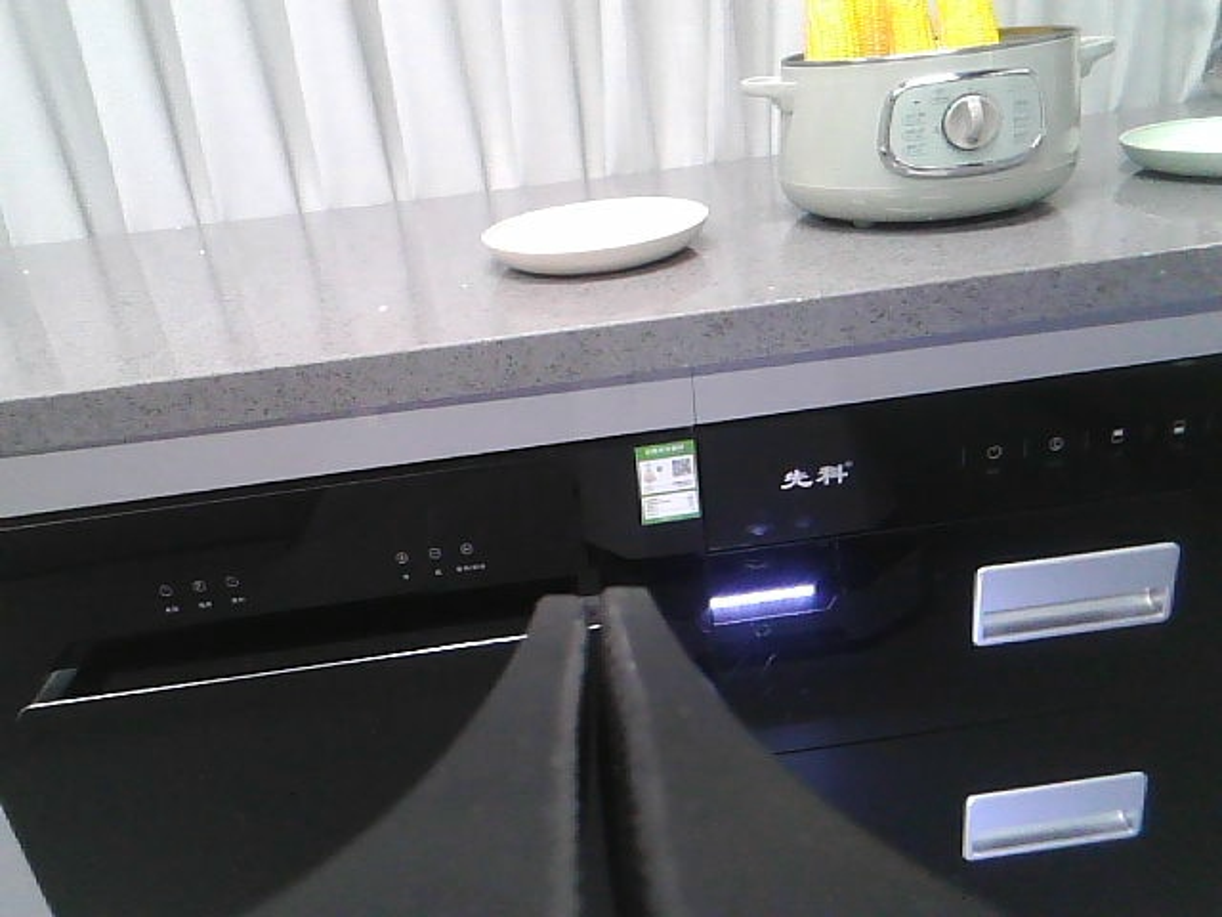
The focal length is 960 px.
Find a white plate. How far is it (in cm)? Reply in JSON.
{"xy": [600, 230], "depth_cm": 86.7}
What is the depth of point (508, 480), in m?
0.698
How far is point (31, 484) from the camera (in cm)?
66.7
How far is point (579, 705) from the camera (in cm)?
9.2
